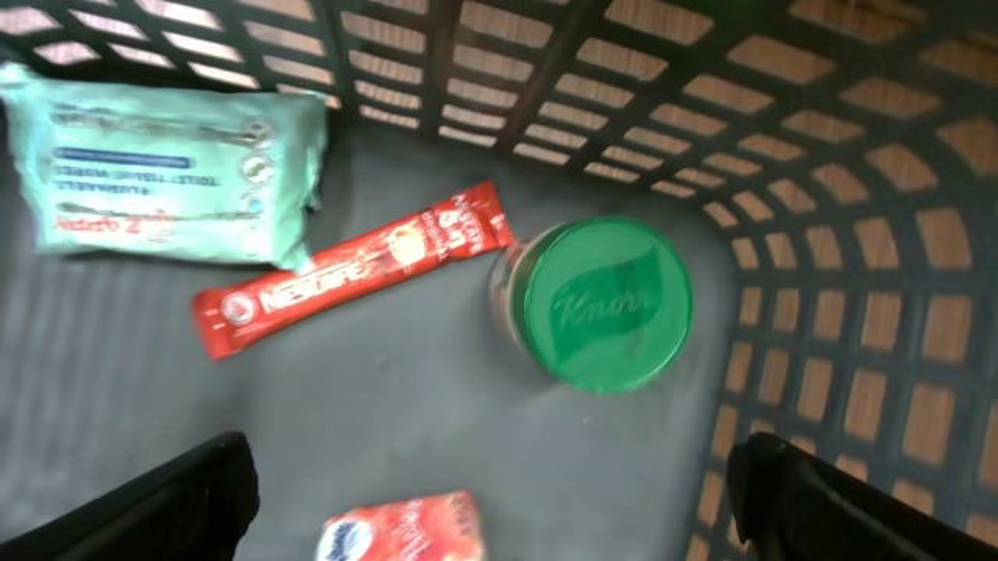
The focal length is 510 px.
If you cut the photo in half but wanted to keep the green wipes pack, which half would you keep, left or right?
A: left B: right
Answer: A: left
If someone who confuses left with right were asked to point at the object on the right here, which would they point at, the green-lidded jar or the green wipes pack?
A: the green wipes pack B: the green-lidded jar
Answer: A: the green wipes pack
